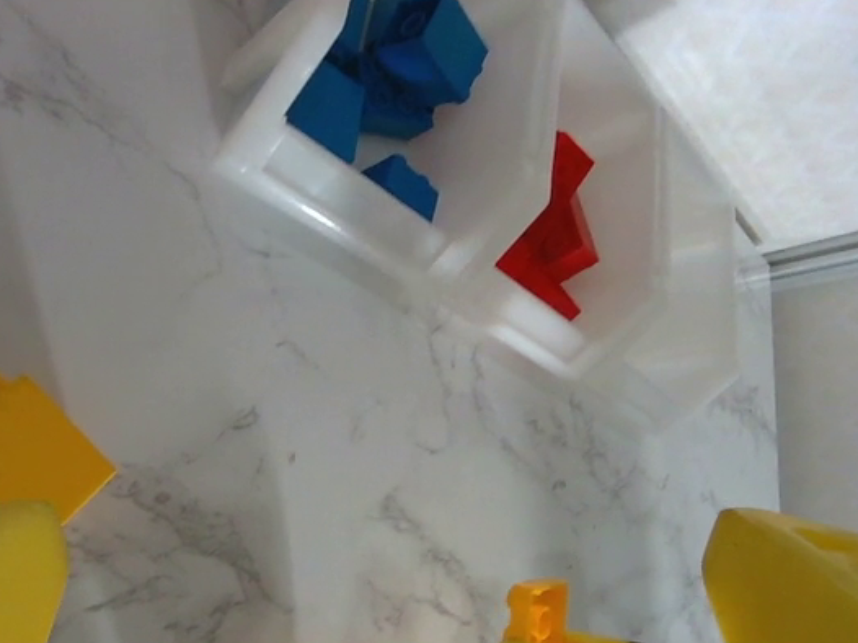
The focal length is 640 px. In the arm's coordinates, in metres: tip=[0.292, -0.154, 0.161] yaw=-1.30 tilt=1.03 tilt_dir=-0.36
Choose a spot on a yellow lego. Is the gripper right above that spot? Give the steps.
Yellow lego: pixel (12, 447)
Going straight down, the gripper lands at: (86, 515)
Offset right in the image ≈ -0.021 m
Offset up in the image ≈ 0.017 m
Image right, in the arm's axes = (cos(yaw), sin(yaw)) = (cos(-1.30), sin(-1.30)) = (0.267, -0.964)
Image up, in the arm's axes = (-sin(yaw), cos(yaw)) = (0.964, 0.267)
Move = offset right * image right + offset up * image up = -0.021 * (0.267, -0.964) + 0.017 * (0.964, 0.267) = (0.011, 0.025) m
New position = tip + move = (0.292, -0.154) + (0.011, 0.025) = (0.303, -0.129) m
Length of the move = sqrt(0.011^2 + 0.025^2) = 0.027 m
Lined up (within 0.02 m)? 0.027 >= 0.02, so no
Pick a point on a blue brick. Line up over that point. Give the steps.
Blue brick: pixel (323, 111)
Going straight down, the gripper lands at: (86, 515)
Offset right in the image ≈ 0.074 m
Offset up in the image ≈ 0.161 m
Image right, in the arm's axes = (cos(yaw), sin(yaw)) = (cos(-1.30), sin(-1.30)) = (0.267, -0.964)
Image up, in the arm's axes = (-sin(yaw), cos(yaw)) = (0.964, 0.267)
Move = offset right * image right + offset up * image up = 0.074 * (0.267, -0.964) + 0.161 * (0.964, 0.267) = (0.175, -0.028) m
New position = tip + move = (0.292, -0.154) + (0.175, -0.028) = (0.467, -0.182) m
Length of the move = sqrt(0.175^2 + (-0.028)^2) = 0.177 m
Lined up already (within 0.02 m)? 0.177 >= 0.02, so no
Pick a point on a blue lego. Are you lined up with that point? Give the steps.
Blue lego: pixel (392, 173)
Going straight down, the gripper lands at: (86, 515)
Offset right in the image ≈ 0.112 m
Offset up in the image ≈ 0.147 m
Image right, in the arm's axes = (cos(yaw), sin(yaw)) = (cos(-1.30), sin(-1.30)) = (0.267, -0.964)
Image up, in the arm's axes = (-sin(yaw), cos(yaw)) = (0.964, 0.267)
Move = offset right * image right + offset up * image up = 0.112 * (0.267, -0.964) + 0.147 * (0.964, 0.267) = (0.172, -0.069) m
New position = tip + move = (0.292, -0.154) + (0.172, -0.069) = (0.464, -0.223) m
Length of the move = sqrt(0.172^2 + (-0.069)^2) = 0.185 m
Lined up (within 0.02 m)? 0.185 >= 0.02, so no
